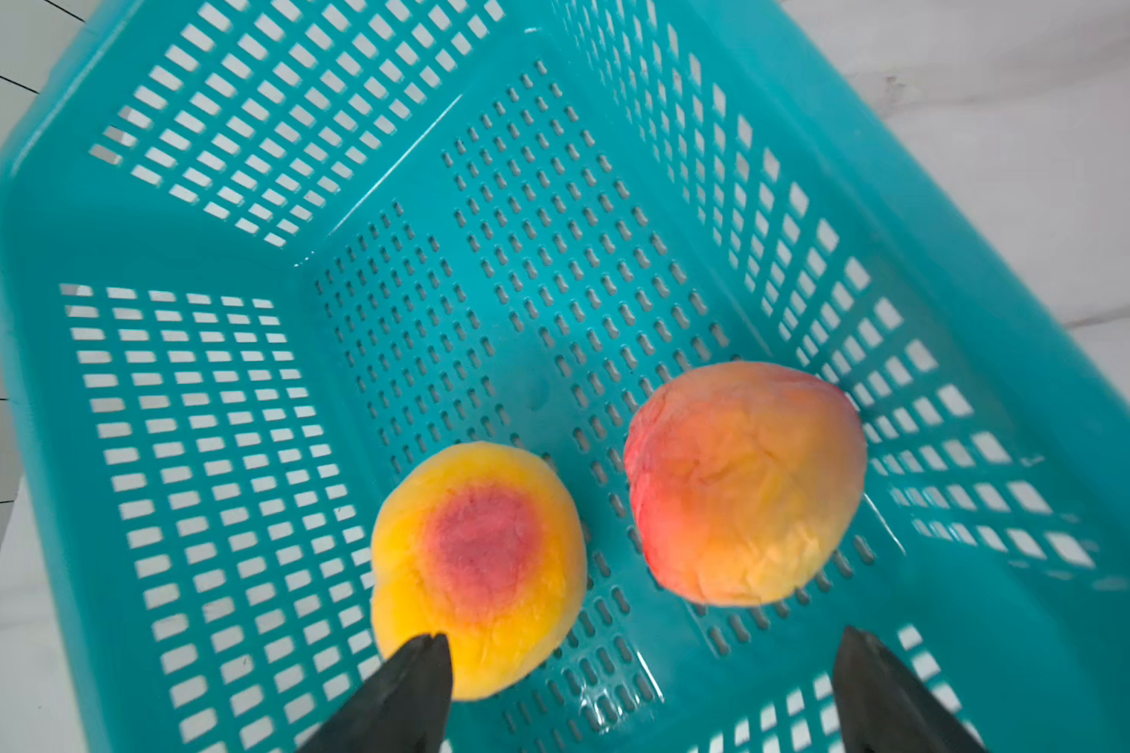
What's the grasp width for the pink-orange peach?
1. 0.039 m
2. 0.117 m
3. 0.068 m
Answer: 3
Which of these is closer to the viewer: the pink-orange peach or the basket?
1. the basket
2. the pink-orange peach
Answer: 2
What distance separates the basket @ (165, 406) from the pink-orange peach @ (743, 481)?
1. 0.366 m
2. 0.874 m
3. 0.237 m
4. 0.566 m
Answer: 3
